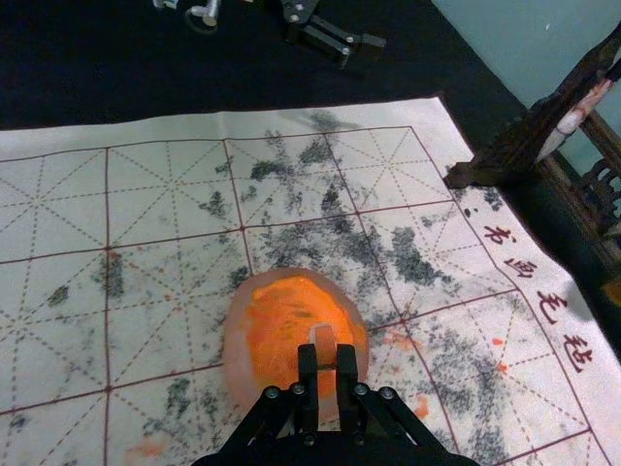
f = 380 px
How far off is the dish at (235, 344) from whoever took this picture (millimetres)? about 237 mm
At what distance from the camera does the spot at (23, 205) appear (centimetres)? about 28.4 cm
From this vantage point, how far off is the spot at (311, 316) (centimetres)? about 25.4 cm
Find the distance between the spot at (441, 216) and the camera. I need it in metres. about 0.338 m
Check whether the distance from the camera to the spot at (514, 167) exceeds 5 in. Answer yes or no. yes
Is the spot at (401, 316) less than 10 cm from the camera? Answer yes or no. no
